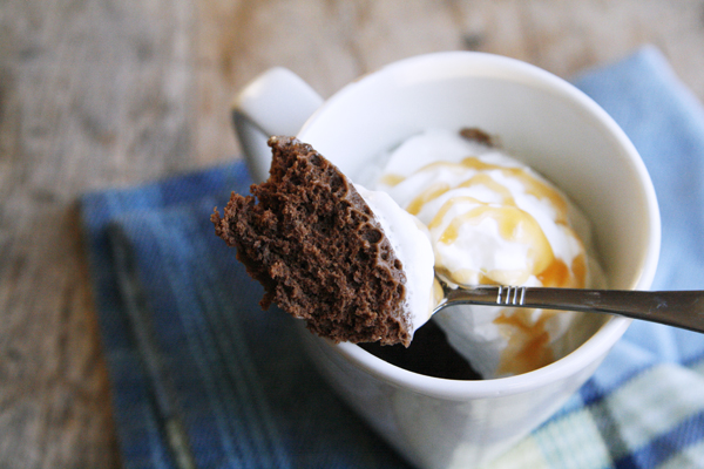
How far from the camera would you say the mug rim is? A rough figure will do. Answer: ~188 mm
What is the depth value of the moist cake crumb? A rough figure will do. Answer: ~186 mm
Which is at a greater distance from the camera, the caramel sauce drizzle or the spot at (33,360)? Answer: the spot at (33,360)
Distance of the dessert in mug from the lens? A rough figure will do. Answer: ~206 mm
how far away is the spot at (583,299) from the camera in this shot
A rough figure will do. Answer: ~194 mm
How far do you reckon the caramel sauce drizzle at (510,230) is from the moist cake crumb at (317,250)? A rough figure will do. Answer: ~50 mm
